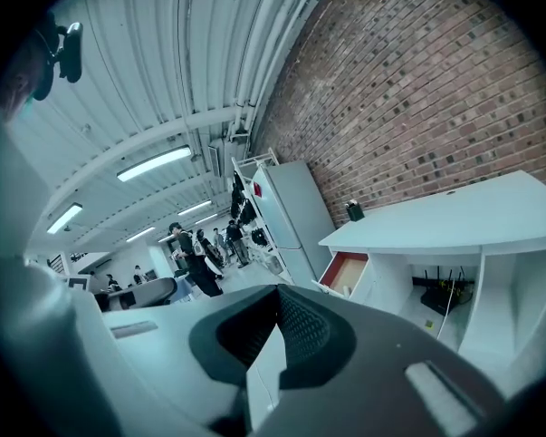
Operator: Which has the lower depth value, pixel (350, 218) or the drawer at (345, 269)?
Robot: The drawer at (345, 269)
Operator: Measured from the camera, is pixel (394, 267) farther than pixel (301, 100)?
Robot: No
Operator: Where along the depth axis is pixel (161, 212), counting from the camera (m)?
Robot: 4.0 m
